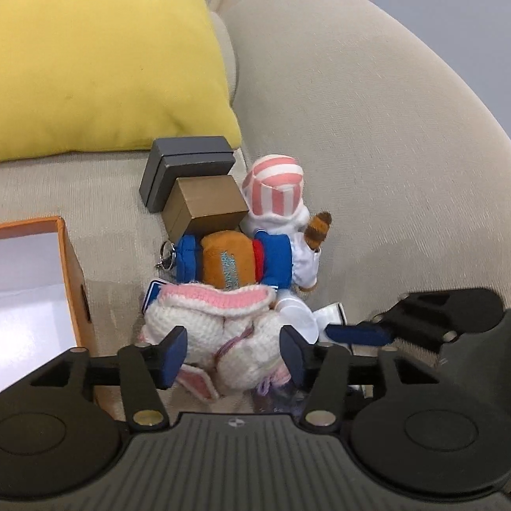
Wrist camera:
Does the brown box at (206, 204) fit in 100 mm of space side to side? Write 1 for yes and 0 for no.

1

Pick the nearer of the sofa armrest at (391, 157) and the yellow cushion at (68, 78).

the yellow cushion

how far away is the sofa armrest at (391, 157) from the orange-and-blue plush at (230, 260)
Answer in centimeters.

21.3 cm

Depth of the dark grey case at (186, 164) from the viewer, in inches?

9.1 in

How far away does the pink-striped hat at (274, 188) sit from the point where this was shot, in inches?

9.4 in

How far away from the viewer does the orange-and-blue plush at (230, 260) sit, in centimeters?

22.8 cm

